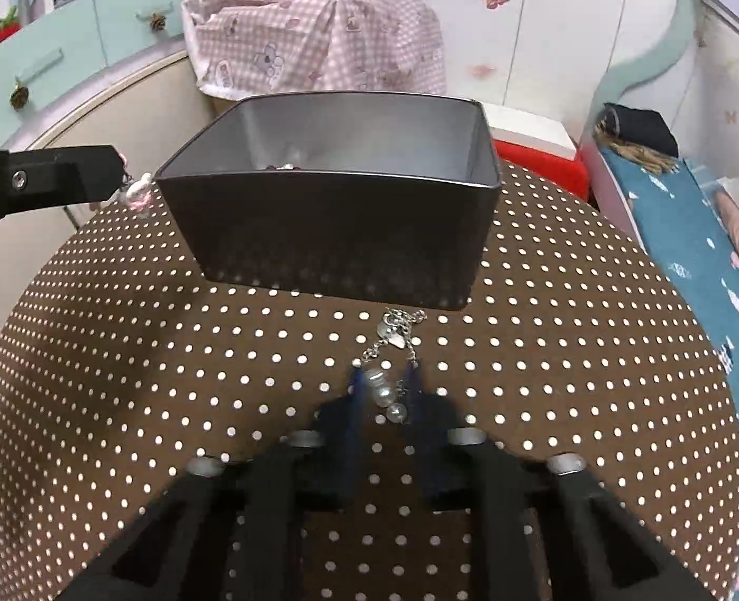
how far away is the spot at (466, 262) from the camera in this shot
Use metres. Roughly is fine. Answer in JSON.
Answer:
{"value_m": 0.13}
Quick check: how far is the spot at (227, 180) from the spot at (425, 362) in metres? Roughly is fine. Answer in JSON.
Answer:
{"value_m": 0.11}
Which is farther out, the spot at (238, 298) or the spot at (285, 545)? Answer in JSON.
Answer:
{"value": "spot at (238, 298)"}
